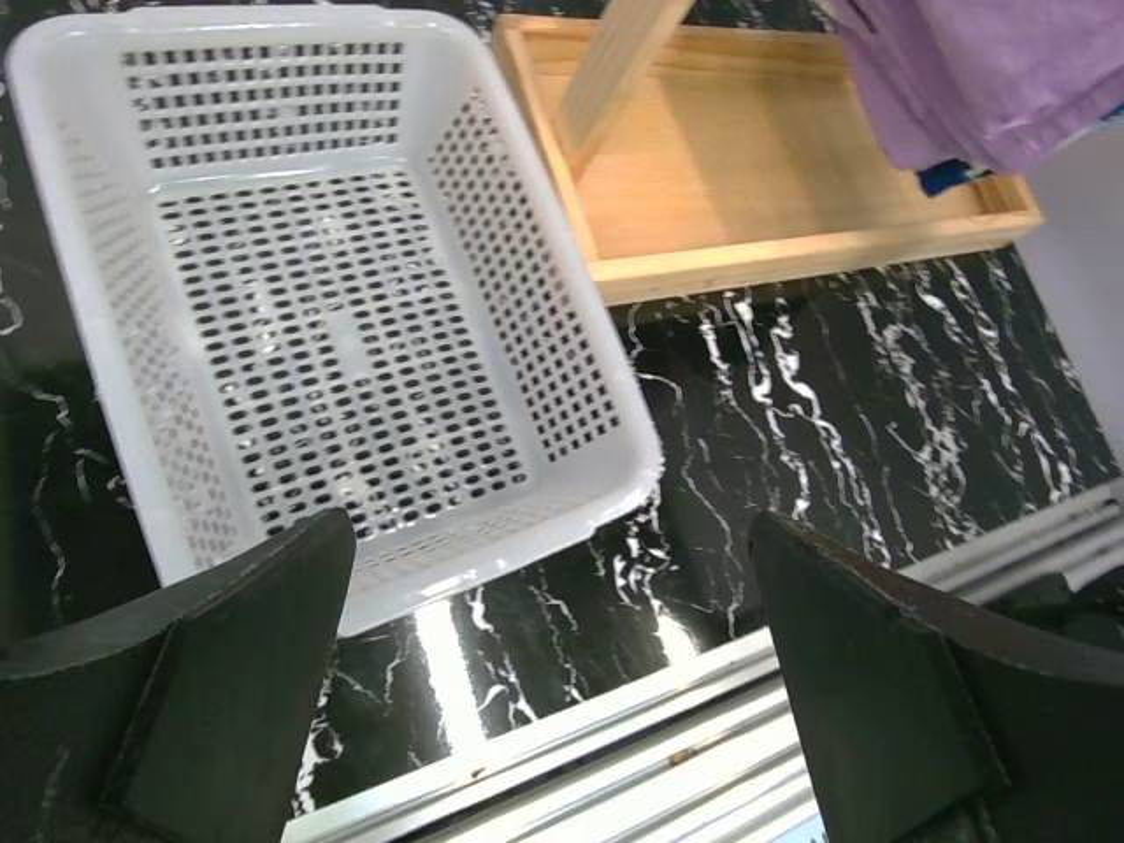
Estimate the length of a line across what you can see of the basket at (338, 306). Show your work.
Physical size ≈ 26.9 cm
Edge pixels: (91, 364), (559, 207)
Size in the image = √((559 − 91)² + (364 − 207)²) = 494 px
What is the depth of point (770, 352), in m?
0.603
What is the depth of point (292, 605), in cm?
11.2
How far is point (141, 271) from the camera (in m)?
0.399
